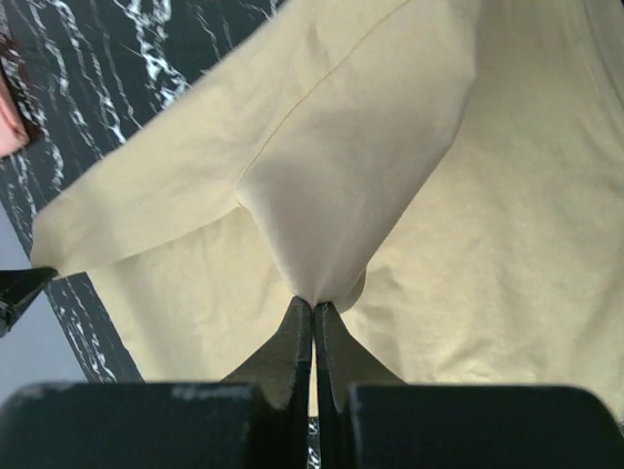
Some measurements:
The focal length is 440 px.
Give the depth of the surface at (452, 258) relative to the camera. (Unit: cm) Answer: 29.3
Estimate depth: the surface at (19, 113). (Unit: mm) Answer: 575
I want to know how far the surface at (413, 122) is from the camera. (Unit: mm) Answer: 200
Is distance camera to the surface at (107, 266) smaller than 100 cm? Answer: yes
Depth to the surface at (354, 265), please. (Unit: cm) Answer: 16.5
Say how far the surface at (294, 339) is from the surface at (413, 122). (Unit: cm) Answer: 13.4
